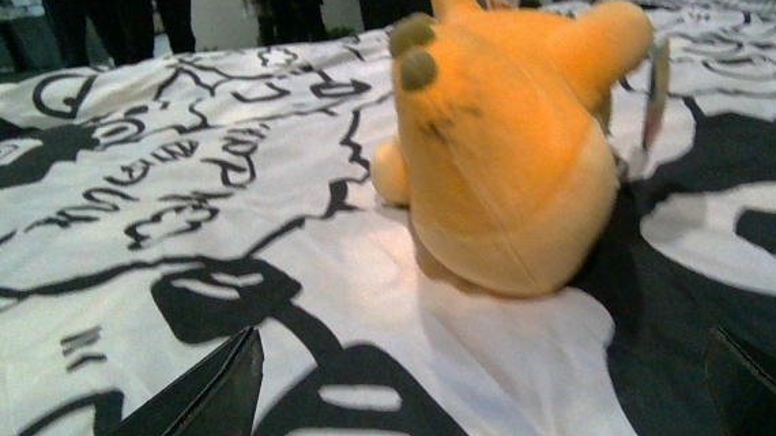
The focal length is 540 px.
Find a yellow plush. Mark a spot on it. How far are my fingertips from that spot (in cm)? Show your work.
Where the fingertips would meet: pixel (478, 348), depth ≈ 10.0 cm
Yellow plush: pixel (497, 160), depth ≈ 21.6 cm
Ahead = object depth − fingertip depth = 21.6 − 10.0 = 11.6 cm
Right of the fingertips ≈ 1.7 cm
Down from the fingertips ≈ -4.9 cm
Straight-line distance = √(ahead² + right² + down²) = √(11.6² + 1.7² + (-4.9)²) = 12.7 cm
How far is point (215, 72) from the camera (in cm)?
84.3
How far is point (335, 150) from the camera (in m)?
0.50
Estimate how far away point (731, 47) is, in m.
0.66
